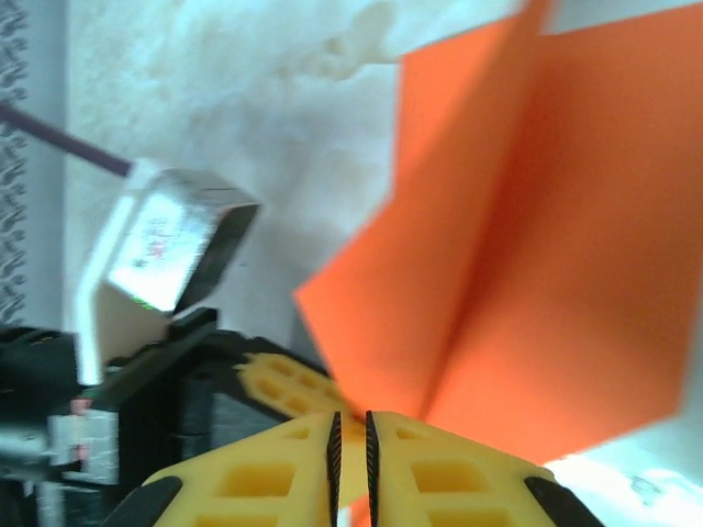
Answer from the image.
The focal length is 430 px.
distance from camera to point x=3, y=176 - 21 inches
deeper object, point x=173, y=122 vs point x=567, y=75 - point x=173, y=122
the creased paper located at x=549, y=242 to point x=153, y=183 straight line - 5 inches
